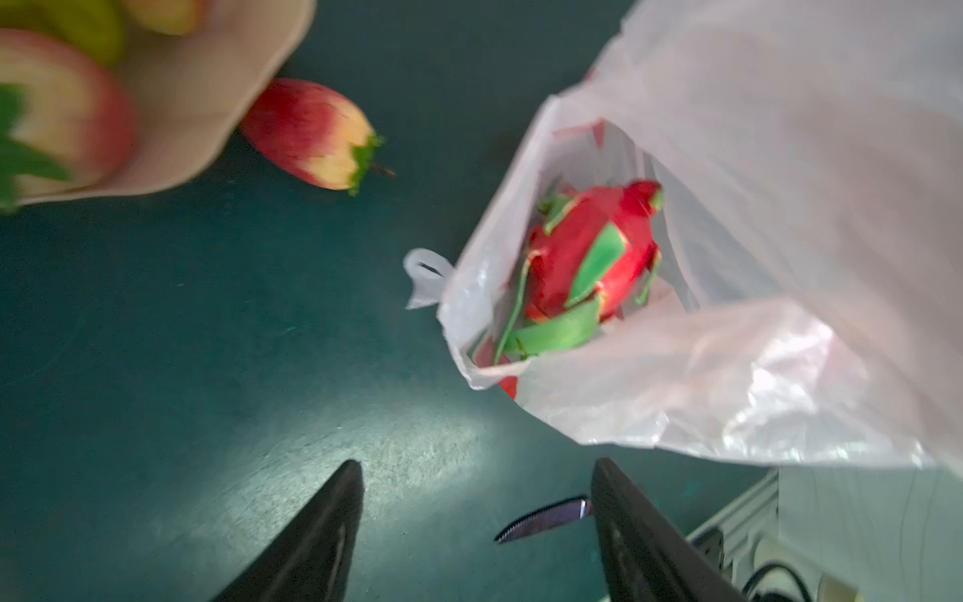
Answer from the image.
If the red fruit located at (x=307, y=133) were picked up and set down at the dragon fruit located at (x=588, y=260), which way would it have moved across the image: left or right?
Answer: right
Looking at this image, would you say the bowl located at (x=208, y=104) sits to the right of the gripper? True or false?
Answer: false
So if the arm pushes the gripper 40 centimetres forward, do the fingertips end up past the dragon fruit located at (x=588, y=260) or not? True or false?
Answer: true
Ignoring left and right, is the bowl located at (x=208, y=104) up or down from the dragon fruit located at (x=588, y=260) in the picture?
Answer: up
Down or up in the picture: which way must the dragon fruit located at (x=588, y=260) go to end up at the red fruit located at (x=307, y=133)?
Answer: up
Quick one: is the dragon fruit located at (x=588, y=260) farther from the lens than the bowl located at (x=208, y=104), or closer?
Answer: farther
